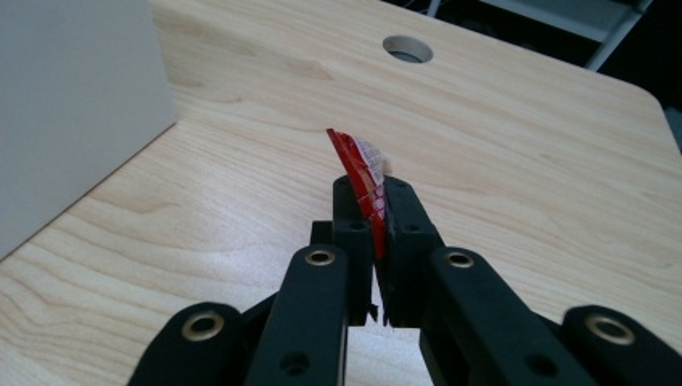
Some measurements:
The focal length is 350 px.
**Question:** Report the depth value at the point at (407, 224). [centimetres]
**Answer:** 8

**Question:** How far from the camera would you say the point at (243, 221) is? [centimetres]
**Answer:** 19

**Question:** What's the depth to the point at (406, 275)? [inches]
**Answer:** 3

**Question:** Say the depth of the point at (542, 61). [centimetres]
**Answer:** 36

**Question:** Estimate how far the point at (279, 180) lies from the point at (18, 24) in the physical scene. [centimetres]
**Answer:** 13

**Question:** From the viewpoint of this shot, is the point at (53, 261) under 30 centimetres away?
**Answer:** yes

